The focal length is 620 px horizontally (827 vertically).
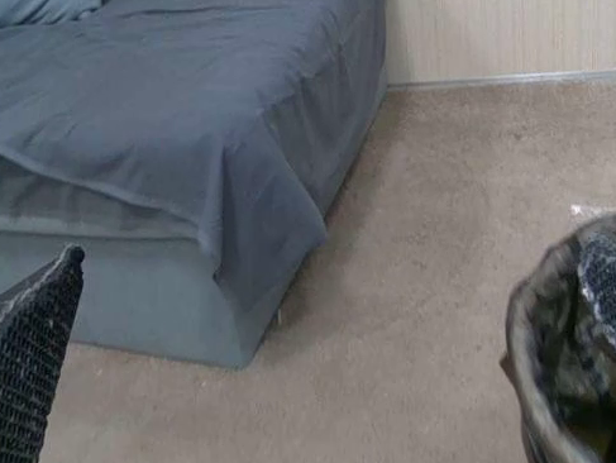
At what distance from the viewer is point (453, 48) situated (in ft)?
4.38

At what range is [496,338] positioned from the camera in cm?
80.7

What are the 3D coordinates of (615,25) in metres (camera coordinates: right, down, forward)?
(0.594, -0.299, 1.210)

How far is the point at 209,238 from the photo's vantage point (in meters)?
0.70

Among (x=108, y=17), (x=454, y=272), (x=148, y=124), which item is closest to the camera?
(x=148, y=124)

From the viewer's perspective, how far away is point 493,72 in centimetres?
132.8

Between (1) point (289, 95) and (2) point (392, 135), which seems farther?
(2) point (392, 135)

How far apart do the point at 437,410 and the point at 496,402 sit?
6.8 centimetres

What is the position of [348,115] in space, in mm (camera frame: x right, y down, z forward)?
(65, -143, 1028)

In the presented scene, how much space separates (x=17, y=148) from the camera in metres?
0.76

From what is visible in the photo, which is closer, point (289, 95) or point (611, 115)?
point (289, 95)

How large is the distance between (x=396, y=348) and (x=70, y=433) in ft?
1.44

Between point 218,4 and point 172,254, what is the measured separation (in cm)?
39.3

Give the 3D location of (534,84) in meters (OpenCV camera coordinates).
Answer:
(0.464, -0.227, 1.287)

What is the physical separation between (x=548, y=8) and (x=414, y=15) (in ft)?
0.88

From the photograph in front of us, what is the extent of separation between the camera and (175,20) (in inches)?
40.70

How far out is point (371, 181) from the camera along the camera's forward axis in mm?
1138

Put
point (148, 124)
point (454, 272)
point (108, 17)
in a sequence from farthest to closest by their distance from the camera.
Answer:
point (108, 17), point (454, 272), point (148, 124)

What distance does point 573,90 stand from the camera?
123.7 centimetres

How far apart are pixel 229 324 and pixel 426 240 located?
1.120 ft

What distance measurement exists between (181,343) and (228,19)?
0.39 metres

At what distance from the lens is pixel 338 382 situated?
2.631 feet
